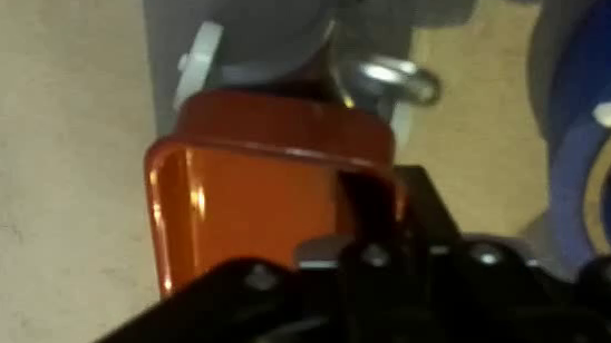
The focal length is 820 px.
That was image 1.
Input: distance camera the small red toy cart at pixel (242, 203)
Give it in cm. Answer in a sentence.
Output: I'd estimate 17.0 centimeters.
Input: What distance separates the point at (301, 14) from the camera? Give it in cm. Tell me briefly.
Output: Close to 17.4 centimeters.
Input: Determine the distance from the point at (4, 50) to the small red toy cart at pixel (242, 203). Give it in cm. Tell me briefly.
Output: Around 7.7 centimeters, point to point.
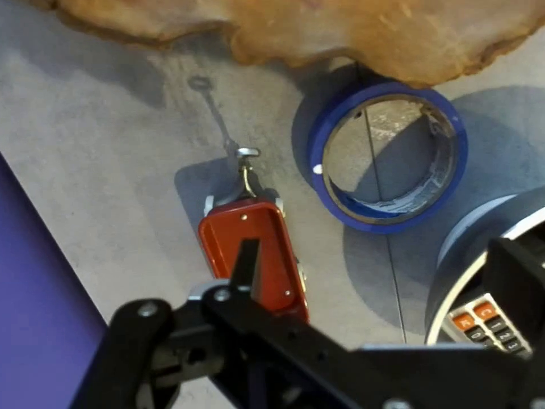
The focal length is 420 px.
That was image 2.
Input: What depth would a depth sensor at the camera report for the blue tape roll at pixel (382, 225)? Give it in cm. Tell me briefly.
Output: Roughly 26.4 centimeters.
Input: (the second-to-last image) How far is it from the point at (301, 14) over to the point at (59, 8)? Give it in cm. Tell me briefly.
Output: Straight line: 5.7 centimeters.
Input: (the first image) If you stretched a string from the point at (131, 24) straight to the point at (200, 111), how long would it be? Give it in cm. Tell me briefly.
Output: Estimated: 4.6 centimeters.
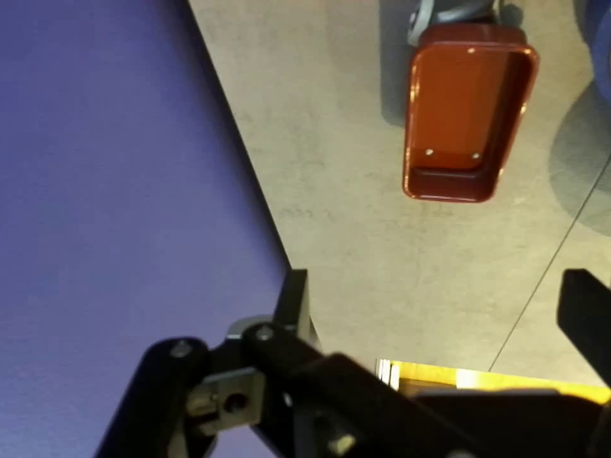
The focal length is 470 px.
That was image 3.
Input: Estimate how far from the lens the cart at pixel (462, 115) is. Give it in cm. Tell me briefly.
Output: 21.9 centimeters.
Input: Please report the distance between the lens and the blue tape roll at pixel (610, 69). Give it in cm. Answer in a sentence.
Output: The blue tape roll at pixel (610, 69) sits about 18.2 centimeters away.
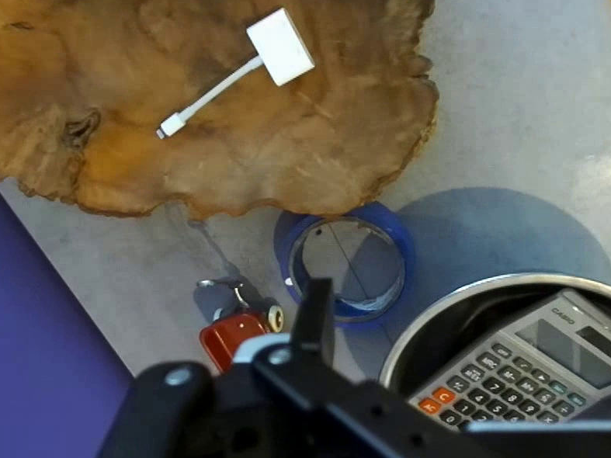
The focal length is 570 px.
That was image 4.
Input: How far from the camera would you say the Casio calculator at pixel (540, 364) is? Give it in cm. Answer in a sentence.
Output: The camera is 34.8 centimeters from the Casio calculator at pixel (540, 364).
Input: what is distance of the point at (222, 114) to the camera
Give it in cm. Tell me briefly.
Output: Roughly 38.9 centimeters.
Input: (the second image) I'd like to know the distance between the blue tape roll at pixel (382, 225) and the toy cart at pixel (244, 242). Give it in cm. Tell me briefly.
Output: approx 13.8 centimeters
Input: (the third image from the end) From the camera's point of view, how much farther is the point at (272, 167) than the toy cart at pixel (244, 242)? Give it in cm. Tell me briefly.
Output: 11.9 centimeters behind.
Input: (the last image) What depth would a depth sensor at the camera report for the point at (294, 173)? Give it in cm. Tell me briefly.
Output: Maybe 36.9 centimeters.
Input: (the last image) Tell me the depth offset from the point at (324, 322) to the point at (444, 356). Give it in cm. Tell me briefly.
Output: 23.1 centimeters farther.
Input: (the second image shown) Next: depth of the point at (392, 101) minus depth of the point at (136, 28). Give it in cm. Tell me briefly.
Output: 6.1 centimeters farther.
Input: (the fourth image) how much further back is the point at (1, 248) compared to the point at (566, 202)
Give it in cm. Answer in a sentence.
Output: My estimate is 10.7 centimeters.
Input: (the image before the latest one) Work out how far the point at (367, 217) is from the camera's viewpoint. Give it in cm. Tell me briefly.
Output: Estimated at 34.8 centimeters.
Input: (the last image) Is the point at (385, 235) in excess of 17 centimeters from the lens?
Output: yep
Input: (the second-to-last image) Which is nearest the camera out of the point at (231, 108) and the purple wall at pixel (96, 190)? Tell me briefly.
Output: Closer: the purple wall at pixel (96, 190)
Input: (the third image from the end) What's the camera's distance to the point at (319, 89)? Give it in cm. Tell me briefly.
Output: Somewhere near 25.1 centimeters.
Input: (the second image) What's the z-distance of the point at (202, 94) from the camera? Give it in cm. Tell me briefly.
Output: Roughly 25.2 centimeters from the viewpoint.
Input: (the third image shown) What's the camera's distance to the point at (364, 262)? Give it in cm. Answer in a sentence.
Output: That's 40.4 centimeters.
